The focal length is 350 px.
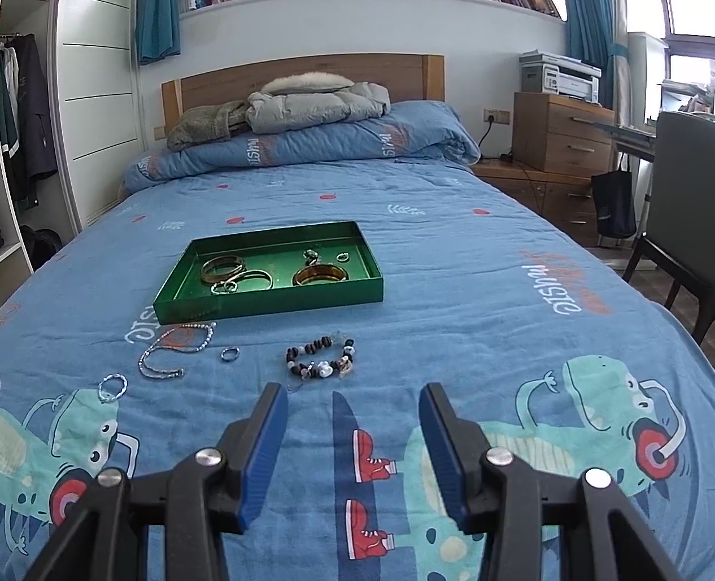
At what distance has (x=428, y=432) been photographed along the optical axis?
10.0 centimetres

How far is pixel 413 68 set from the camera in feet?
5.128

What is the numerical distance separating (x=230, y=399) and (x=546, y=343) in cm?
34.4

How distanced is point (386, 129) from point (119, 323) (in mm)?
1252

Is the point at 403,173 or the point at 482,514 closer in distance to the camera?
the point at 482,514

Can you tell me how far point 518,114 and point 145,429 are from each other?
2164mm

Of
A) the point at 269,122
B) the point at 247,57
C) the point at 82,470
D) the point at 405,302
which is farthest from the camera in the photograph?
the point at 247,57

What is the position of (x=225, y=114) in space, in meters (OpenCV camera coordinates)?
(-0.561, -0.755, 1.272)

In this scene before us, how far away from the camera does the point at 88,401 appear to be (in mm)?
290

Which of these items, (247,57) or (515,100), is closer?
(247,57)

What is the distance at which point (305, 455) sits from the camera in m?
0.255

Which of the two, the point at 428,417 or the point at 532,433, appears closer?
the point at 428,417

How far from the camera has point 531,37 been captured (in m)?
1.474

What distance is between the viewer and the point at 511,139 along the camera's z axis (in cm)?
182.4

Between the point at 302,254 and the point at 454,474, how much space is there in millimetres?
522

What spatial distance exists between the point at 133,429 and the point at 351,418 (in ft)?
0.714

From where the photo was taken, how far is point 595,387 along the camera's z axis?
0.936 ft

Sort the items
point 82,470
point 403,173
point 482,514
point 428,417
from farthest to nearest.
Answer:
point 403,173
point 82,470
point 428,417
point 482,514

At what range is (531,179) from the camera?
154.1 centimetres

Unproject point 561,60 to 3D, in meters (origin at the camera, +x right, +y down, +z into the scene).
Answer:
(1.085, -1.235, 1.304)

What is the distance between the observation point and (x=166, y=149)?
1298 millimetres

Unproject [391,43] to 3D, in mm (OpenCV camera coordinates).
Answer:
(185, -1343, 1532)

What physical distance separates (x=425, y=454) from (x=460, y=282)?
0.285m
